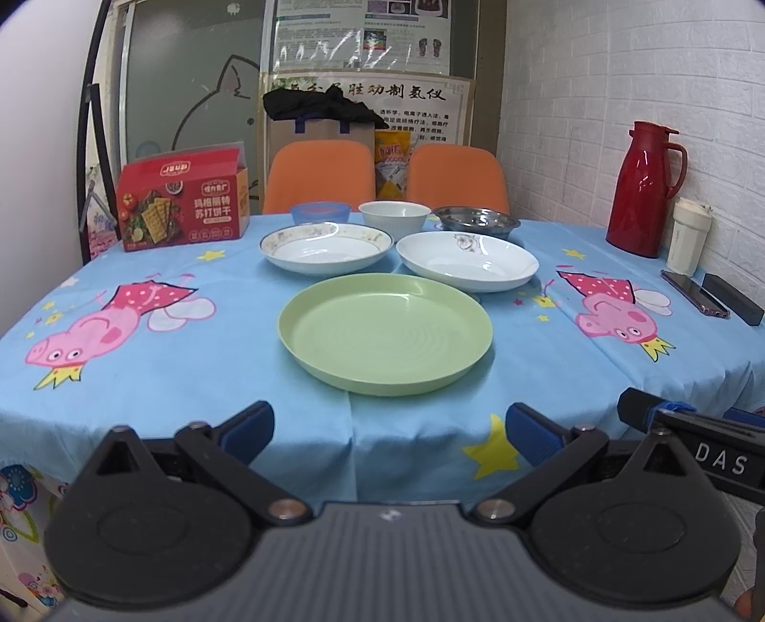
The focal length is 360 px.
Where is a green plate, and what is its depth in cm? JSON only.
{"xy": [388, 335], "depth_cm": 31.2}
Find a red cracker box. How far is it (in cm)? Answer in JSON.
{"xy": [179, 197], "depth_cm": 47.9}
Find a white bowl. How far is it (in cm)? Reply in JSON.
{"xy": [471, 262], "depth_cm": 48.6}
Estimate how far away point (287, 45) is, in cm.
116.6
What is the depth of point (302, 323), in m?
0.316
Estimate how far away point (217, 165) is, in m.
0.489
